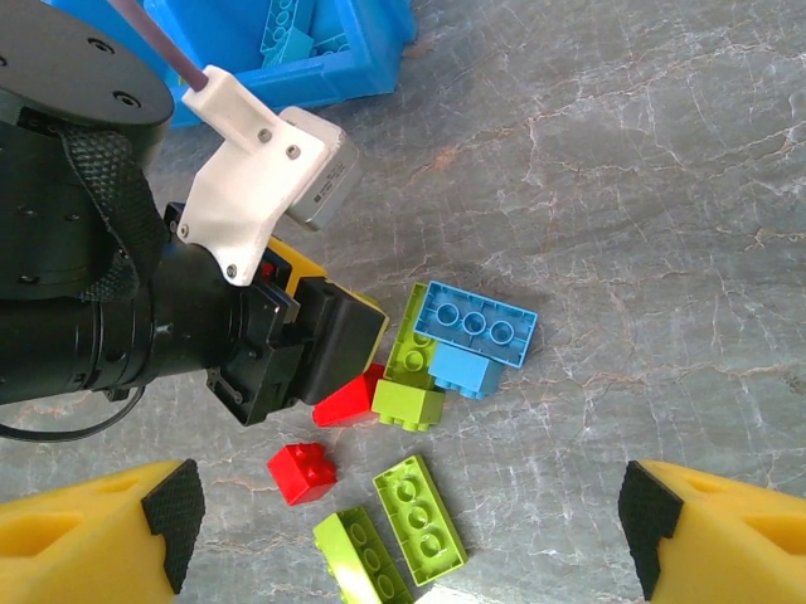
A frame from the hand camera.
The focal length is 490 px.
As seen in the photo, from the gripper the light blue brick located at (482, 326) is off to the right.
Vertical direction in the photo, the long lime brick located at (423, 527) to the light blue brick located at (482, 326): up.
